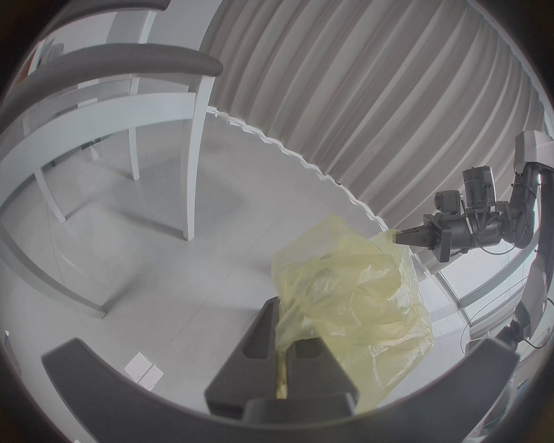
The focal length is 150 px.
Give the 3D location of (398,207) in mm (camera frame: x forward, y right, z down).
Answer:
(1046, 1039, -121)

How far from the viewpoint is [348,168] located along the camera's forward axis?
3.643ft

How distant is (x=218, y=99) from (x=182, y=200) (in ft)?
5.148

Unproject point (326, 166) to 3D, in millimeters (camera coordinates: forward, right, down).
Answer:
(1163, 416, -461)

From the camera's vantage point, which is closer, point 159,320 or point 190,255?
point 159,320

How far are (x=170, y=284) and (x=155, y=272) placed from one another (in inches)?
2.18

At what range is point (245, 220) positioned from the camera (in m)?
0.572

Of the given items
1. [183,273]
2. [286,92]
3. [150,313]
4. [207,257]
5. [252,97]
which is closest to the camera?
[150,313]

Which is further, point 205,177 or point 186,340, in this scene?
point 205,177

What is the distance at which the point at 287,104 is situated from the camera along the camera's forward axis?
1.020 metres

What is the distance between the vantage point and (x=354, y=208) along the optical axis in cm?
112.2

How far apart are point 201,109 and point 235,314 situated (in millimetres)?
454

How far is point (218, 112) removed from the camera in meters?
1.283

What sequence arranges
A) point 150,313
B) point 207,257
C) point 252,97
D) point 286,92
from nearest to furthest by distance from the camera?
point 150,313
point 207,257
point 286,92
point 252,97

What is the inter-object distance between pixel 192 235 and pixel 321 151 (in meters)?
1.141

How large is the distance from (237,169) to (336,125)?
2.713 ft

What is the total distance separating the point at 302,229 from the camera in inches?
27.02

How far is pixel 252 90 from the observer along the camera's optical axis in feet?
3.531

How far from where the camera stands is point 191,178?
27.5 centimetres

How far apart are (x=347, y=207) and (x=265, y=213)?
0.725 m

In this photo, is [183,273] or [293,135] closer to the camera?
[183,273]

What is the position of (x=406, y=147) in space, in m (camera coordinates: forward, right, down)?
(0.793, 0.944, -0.541)

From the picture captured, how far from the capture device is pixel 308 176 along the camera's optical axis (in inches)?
43.25
